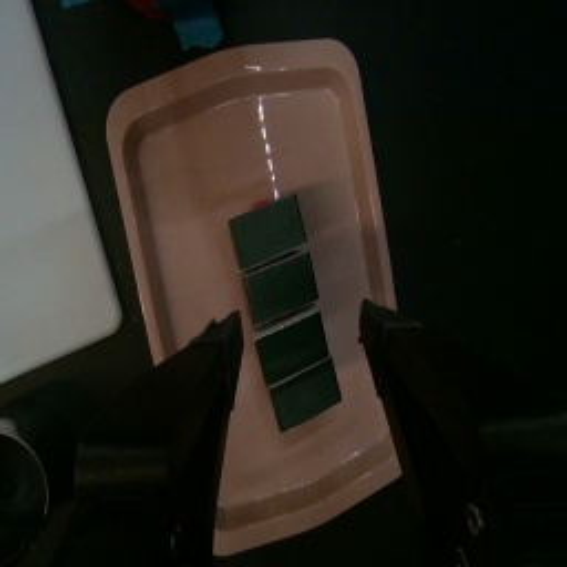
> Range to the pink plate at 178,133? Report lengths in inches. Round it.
~8 inches
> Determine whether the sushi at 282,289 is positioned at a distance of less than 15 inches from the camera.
yep
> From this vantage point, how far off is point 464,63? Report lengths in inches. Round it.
~9 inches
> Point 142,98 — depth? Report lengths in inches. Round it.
~8 inches
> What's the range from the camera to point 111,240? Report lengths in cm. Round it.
~20 centimeters
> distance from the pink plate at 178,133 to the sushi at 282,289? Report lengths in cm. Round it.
~9 centimeters
